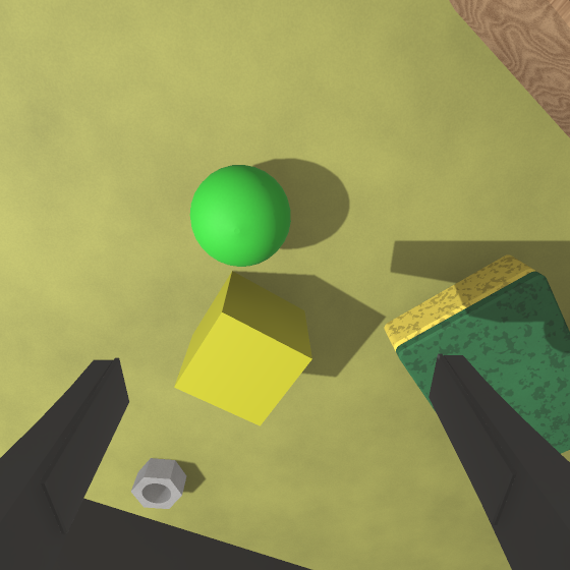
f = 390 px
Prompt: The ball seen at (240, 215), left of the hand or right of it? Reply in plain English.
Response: To line up with the ball seen at (240, 215), the gripper must shift left.

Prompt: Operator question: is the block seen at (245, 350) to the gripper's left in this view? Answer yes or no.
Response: Yes

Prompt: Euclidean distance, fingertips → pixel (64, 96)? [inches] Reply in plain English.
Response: The gap from the gripper tips to pixel (64, 96) is around 5.6 in.

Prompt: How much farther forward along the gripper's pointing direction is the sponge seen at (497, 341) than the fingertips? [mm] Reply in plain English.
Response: In the pointing direction, the distance still to close between the jaws and the sponge seen at (497, 341) is 69 mm.

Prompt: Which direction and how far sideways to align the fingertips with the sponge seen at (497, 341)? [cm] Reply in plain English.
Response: Taken left-right from the claw, the sponge seen at (497, 341) is located 9.8 cm right.

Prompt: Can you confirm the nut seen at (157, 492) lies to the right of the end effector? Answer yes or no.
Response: No

